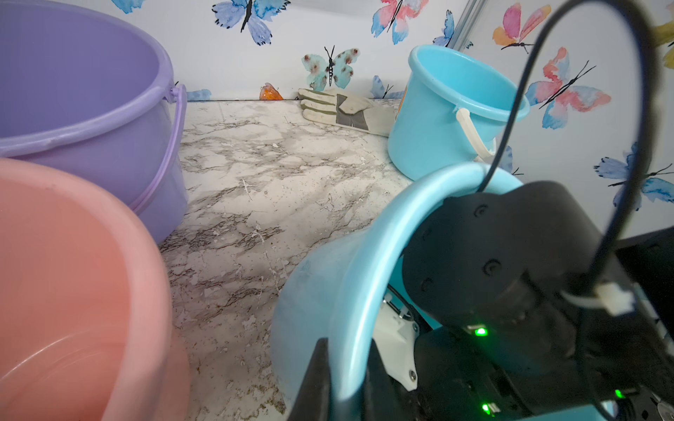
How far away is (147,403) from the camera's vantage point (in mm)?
88

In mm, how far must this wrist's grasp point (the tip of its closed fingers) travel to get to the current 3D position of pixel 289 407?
195

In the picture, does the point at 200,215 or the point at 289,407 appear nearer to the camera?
the point at 289,407

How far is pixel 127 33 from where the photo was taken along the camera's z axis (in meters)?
0.230

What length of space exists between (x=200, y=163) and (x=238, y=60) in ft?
0.811

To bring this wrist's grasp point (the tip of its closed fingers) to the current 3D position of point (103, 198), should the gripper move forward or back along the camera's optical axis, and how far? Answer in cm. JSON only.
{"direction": "forward", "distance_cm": 2.8}

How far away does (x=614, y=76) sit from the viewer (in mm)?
455

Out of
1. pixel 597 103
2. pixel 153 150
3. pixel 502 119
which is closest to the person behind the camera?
pixel 153 150

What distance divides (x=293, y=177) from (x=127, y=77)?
23.0 centimetres

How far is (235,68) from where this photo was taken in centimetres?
49.6

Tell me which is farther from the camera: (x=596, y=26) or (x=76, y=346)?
(x=596, y=26)

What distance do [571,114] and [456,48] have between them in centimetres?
34.0

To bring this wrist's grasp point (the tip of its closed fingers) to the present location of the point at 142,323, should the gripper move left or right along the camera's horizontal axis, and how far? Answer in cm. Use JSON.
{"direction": "left", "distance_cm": 8.2}

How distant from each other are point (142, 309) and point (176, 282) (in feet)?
0.677

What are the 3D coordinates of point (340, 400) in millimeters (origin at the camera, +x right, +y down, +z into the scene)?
(0, 48, 65)

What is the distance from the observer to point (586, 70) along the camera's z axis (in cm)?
48.3

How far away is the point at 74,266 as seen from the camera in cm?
16.4

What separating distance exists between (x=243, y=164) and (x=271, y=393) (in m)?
0.311

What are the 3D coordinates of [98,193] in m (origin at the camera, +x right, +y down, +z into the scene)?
(-0.127, -0.010, 0.124)

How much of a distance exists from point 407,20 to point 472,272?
69.3cm

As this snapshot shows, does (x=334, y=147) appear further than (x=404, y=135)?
Yes

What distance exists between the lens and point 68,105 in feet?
0.878

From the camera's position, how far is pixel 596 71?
47.2 cm

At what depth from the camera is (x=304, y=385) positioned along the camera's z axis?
72mm

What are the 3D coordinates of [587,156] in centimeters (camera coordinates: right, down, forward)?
(53.3, -11.7, 50.9)

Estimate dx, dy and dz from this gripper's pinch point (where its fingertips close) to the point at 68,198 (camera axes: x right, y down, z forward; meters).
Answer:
(-0.138, -0.058, 0.024)

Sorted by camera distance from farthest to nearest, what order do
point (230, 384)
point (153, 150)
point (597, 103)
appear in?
point (597, 103), point (230, 384), point (153, 150)
